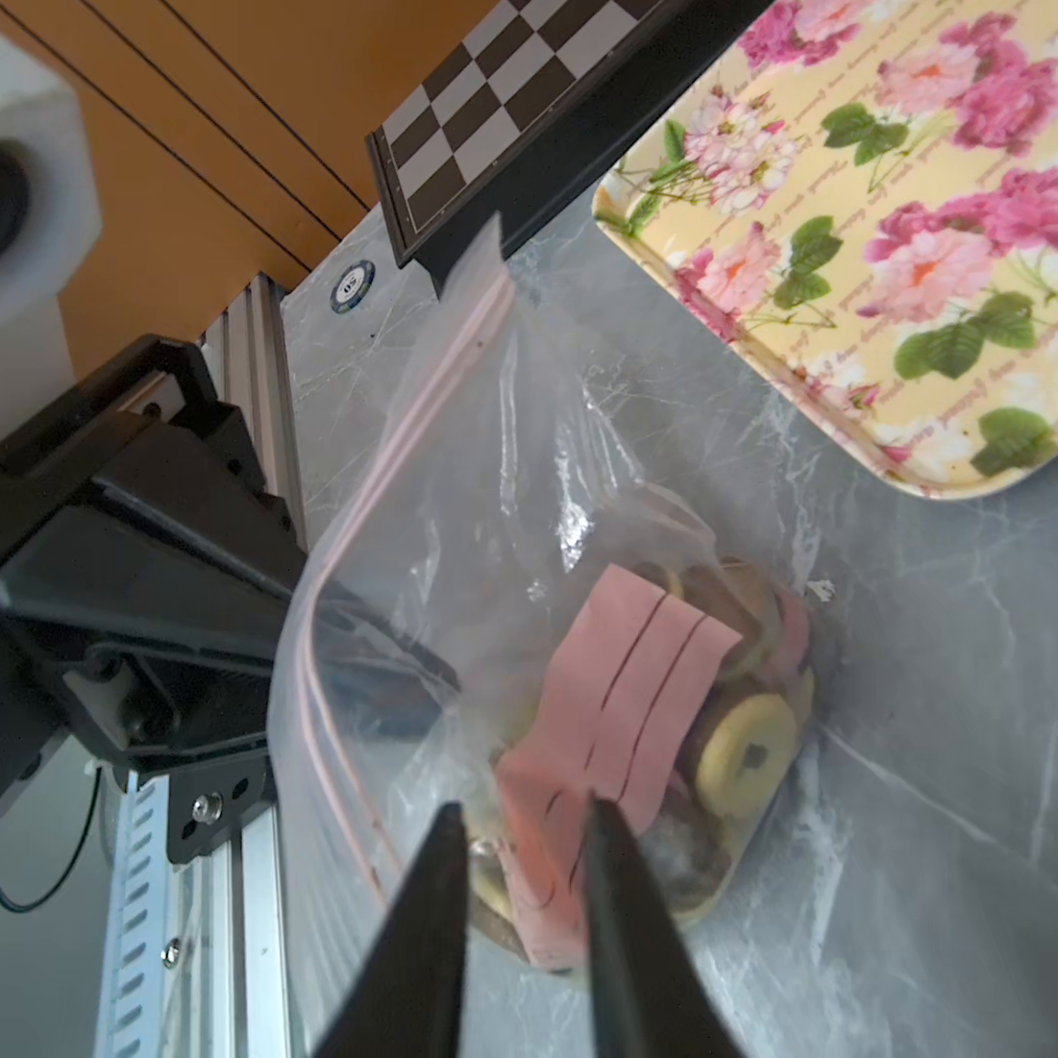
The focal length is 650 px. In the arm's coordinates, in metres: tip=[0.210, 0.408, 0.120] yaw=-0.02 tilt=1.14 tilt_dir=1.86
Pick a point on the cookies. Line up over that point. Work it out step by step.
Cookies: at (742, 753)
Where the gripper would land: (688, 865)
Gap right in the picture: about 0.016 m
Gap up in the picture: about 0.018 m
Picture right, in the arm's axes = (cos(yaw), sin(yaw)) = (cos(-0.02), sin(-0.02)) = (1.000, -0.020)
Picture up, in the arm's axes = (-sin(yaw), cos(yaw)) = (0.020, 1.000)
Move = gap right * picture right + gap up * picture up = 0.016 * (1.000, -0.020) + 0.018 * (0.020, 1.000) = (0.016, 0.018) m
New position = tip + move = (0.210, 0.408) + (0.016, 0.018) = (0.226, 0.426) m
Length of the move = sqrt(0.016^2 + 0.018^2) = 0.024 m
Already lined up (within 0.02 m)? 0.024 >= 0.02, so no
